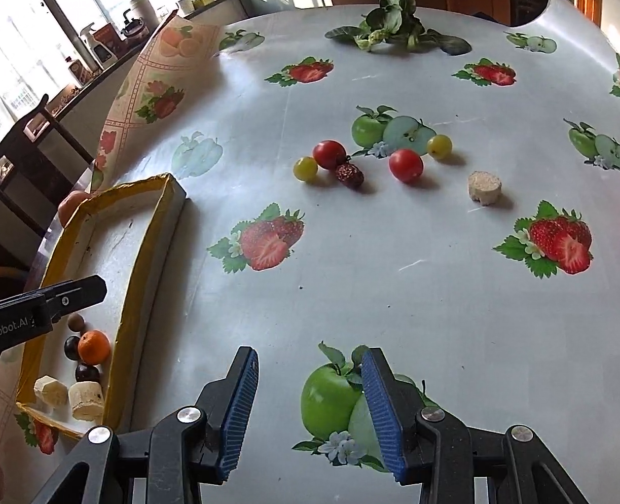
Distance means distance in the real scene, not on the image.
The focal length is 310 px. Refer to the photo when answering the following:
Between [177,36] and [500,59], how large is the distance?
547mm

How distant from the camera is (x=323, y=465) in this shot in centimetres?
15.3

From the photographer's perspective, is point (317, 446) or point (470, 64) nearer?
point (317, 446)

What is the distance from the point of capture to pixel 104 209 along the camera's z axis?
0.367 meters

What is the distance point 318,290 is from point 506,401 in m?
0.154

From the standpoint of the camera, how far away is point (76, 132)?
0.982m

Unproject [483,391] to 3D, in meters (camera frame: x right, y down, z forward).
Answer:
(0.105, 0.081, 0.153)

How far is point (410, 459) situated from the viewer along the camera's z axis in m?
0.062

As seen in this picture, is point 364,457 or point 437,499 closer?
point 437,499

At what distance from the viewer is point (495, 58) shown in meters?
0.327

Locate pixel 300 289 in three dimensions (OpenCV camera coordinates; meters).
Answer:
(-0.007, 0.029, 0.239)

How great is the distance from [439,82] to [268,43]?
0.955ft

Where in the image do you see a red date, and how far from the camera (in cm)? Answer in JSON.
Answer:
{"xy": [349, 175], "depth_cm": 27.3}

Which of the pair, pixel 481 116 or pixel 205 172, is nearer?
pixel 481 116

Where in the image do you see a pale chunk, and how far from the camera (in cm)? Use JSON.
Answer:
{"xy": [484, 187], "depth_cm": 22.1}

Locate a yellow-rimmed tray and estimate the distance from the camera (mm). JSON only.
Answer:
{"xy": [147, 251], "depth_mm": 269}

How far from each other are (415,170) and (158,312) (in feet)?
0.878

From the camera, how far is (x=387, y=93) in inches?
13.07

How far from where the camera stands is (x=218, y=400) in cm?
8.2

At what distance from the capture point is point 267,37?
451 millimetres
